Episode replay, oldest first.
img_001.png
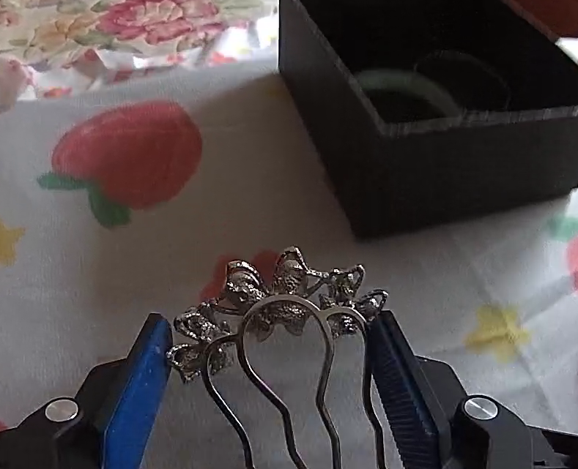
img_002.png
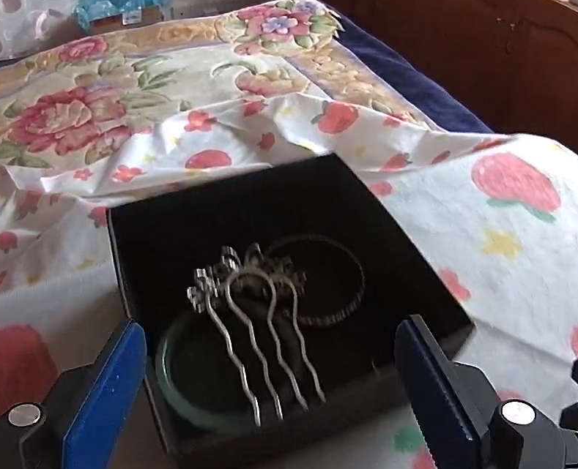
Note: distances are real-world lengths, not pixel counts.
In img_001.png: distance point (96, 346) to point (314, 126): 13.1 cm
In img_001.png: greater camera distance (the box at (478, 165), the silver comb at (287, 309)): The box
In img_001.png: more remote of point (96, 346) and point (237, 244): Point (237, 244)
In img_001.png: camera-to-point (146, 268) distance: 16.6 cm
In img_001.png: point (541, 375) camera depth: 14.2 cm
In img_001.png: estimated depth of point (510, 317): 15.7 cm
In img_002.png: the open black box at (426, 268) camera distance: 19.1 cm
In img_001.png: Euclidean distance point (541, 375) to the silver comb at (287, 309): 10.1 cm
